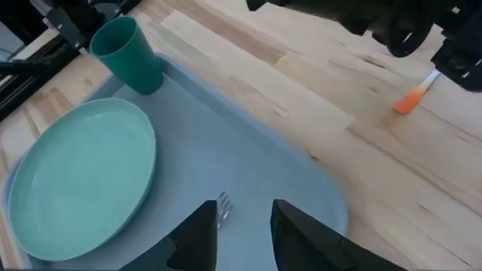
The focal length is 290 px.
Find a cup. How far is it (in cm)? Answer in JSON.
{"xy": [141, 70], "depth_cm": 44.1}
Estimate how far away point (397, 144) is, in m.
0.327
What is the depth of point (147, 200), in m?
0.397
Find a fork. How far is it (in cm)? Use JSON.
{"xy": [223, 201], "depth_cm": 36.0}
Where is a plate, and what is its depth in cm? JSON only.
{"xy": [85, 170], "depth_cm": 45.7}
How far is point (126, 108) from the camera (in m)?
0.459
